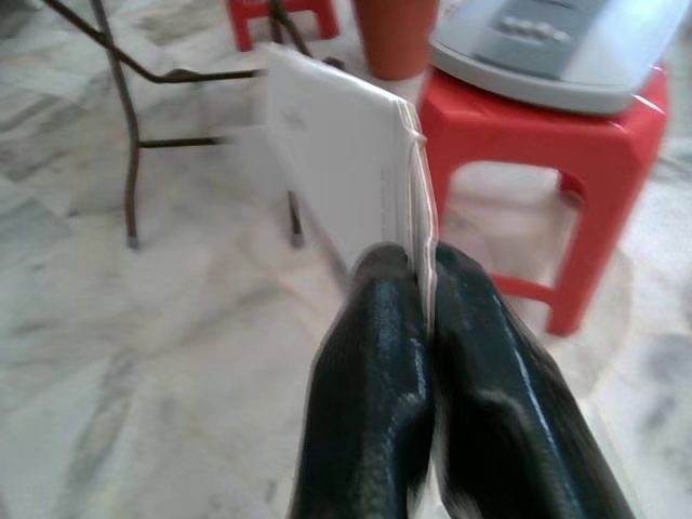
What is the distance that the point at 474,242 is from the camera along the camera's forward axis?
920 millimetres

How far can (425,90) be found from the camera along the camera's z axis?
54.9 cm

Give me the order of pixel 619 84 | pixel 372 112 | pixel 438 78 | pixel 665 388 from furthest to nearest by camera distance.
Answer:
pixel 665 388 > pixel 438 78 > pixel 619 84 > pixel 372 112

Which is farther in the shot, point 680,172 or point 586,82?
point 680,172

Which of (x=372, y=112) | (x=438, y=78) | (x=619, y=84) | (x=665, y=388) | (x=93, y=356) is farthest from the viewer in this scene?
(x=93, y=356)

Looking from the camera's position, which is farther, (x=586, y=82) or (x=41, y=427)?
(x=41, y=427)

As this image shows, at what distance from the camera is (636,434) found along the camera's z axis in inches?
28.61

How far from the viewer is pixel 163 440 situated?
82.6 centimetres

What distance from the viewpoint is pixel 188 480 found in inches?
31.14

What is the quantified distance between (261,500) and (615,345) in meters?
0.697

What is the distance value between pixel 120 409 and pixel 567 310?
33.76 inches

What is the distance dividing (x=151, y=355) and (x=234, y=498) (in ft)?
1.084

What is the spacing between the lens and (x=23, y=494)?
81.8cm

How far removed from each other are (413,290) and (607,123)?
52.1 cm

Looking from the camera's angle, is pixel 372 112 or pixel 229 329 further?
pixel 229 329

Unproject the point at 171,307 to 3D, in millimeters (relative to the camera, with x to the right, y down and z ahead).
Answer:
(-374, 116, 962)

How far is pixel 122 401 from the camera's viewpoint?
0.869 meters

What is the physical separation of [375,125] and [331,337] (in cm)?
5.7

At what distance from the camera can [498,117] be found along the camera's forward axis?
0.506 meters

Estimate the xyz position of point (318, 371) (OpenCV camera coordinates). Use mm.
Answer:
(-4, 17, 64)

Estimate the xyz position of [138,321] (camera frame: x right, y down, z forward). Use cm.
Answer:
(-44.1, 14.5, 95.4)

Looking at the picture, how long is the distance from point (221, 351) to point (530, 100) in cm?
71.2

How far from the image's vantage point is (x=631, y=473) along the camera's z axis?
2.278 feet
